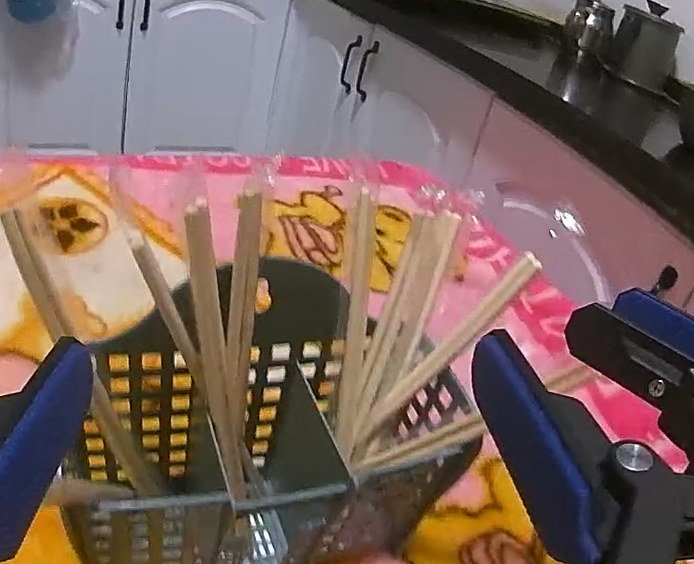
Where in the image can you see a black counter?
(586, 76)

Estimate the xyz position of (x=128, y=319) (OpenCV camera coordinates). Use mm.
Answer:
(-163, 31, 389)

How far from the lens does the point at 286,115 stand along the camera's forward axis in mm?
1392

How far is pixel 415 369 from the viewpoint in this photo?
0.863 ft

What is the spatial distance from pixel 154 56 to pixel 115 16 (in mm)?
152

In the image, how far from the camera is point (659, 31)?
84.9cm

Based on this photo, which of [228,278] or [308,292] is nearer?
[228,278]

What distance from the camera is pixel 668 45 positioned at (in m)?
0.866

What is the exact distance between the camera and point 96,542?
0.181 meters

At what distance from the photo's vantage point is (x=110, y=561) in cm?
19.7

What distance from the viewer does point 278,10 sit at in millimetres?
1299

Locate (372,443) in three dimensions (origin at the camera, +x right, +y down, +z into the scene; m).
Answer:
(0.015, 0.083, 0.274)

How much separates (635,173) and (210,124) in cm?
119.7

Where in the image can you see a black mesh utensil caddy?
(187,494)

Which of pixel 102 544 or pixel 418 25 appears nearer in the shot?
pixel 102 544

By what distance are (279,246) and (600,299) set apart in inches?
14.59

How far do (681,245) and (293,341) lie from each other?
442mm

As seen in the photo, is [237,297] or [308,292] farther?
[308,292]

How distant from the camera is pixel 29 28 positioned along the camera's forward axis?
3.479 ft
